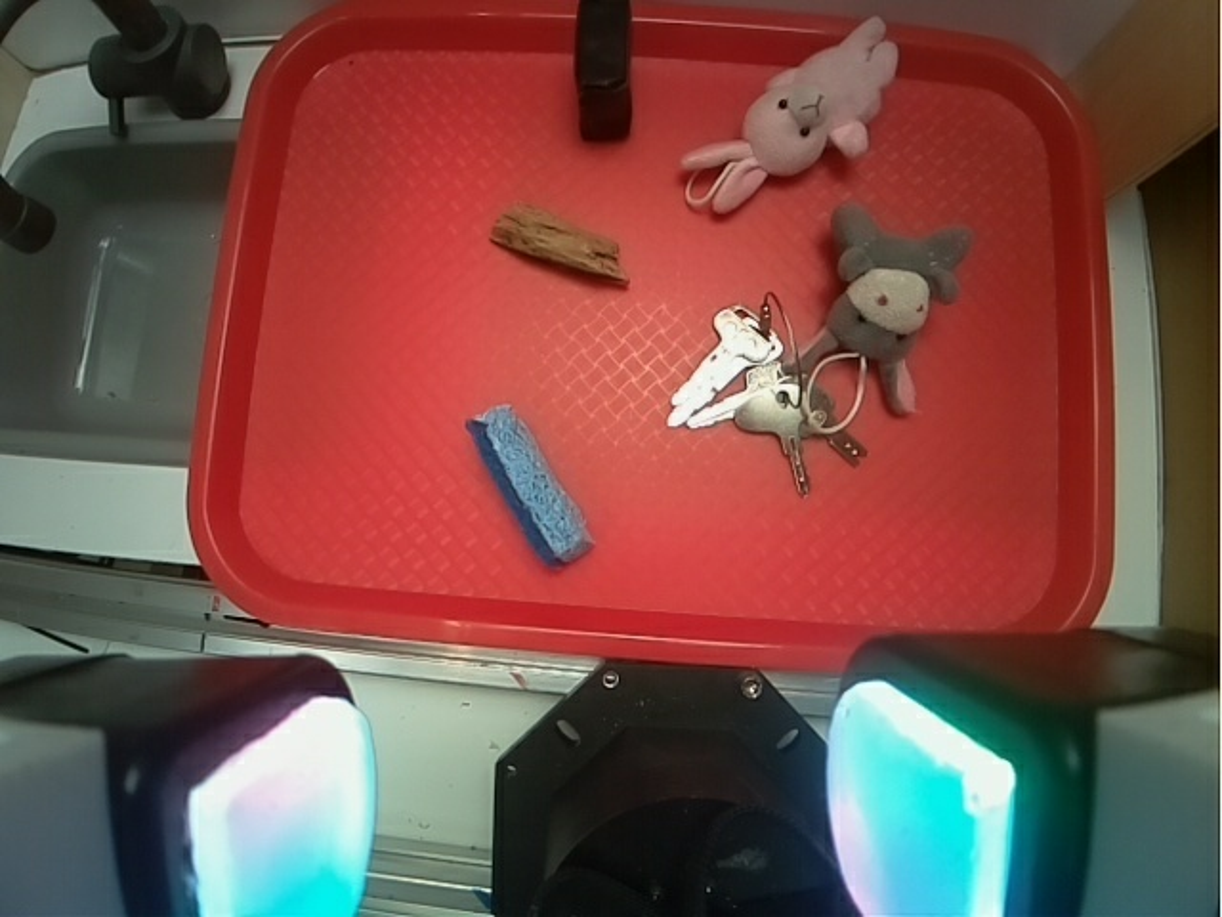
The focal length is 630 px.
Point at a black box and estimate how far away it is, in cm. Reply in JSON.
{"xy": [606, 65], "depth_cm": 26.3}
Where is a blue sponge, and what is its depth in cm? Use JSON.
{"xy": [531, 484], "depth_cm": 26.0}
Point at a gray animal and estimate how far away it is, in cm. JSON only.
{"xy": [888, 295], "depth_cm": 25.1}
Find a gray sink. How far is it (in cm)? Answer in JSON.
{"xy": [96, 308], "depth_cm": 31.1}
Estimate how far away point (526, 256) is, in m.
0.296
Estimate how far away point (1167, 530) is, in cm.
27.7
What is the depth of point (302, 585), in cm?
28.2
